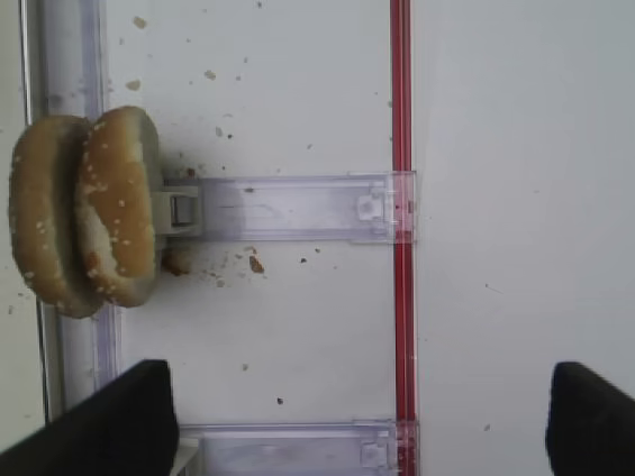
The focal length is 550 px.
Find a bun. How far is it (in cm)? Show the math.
Position in the image: (48, 150)
Endpoints: (45, 118), (58, 310)
Size in the image = sqrt((58 - 45)**2 + (310 - 118)**2) = 192 px
Physical size ~ 7.7 cm
Depth = focal length * physical size / size in the image = 550 * 7.7 / 192 = 22.1 cm
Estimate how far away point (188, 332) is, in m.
0.302
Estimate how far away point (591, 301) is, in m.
0.296
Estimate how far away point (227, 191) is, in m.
0.296
